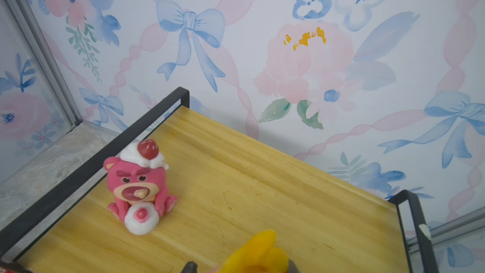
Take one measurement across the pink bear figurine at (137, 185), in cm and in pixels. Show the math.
Physical span ~ 5.7 cm
Opposite edges: (126, 146), (150, 230)
Span in pixels = sqrt((150 - 126)**2 + (230 - 146)**2) = 87 px
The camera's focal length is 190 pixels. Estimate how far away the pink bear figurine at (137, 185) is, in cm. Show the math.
Distance from the camera = focal length * physical span / span in pixels = 190 * 5.7 / 87 = 12.4 cm
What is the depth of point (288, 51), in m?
0.375
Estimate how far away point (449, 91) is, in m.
0.349
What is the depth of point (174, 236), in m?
0.156
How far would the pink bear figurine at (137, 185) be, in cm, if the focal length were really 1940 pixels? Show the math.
Distance from the camera = focal length * physical span / span in pixels = 1940 * 5.7 / 87 = 127.1 cm
